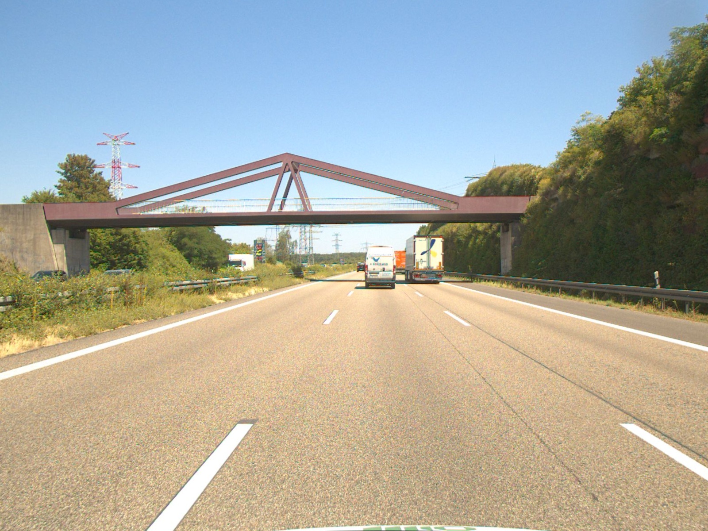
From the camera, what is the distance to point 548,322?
63.1ft

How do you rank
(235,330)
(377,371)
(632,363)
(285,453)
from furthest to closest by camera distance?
(235,330) > (632,363) > (377,371) > (285,453)

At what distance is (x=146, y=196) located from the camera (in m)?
67.5

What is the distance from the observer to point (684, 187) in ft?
99.3

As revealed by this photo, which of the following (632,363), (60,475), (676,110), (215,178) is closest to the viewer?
(60,475)

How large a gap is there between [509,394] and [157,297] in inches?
696

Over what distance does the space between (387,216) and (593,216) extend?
27.9m

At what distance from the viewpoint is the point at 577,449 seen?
595cm

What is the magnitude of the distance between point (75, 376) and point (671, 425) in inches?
299

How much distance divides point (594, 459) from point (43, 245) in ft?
227

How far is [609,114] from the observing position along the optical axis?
132 ft

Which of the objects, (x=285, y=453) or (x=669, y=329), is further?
(x=669, y=329)

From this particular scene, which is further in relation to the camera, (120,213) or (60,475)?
(120,213)

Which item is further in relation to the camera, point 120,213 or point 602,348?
point 120,213

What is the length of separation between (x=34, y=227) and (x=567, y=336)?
206 ft

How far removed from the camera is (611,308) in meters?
25.3

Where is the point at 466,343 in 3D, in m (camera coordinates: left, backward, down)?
(-2.26, -14.24, 1.48)

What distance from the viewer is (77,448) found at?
19.7ft

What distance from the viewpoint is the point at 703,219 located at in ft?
90.2

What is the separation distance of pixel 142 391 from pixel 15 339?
5.97 metres

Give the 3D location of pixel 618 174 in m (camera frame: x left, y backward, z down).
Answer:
(-14.68, -39.02, -4.81)

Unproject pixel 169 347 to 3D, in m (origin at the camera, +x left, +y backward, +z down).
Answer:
(3.42, -13.42, 1.45)

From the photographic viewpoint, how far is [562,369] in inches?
417
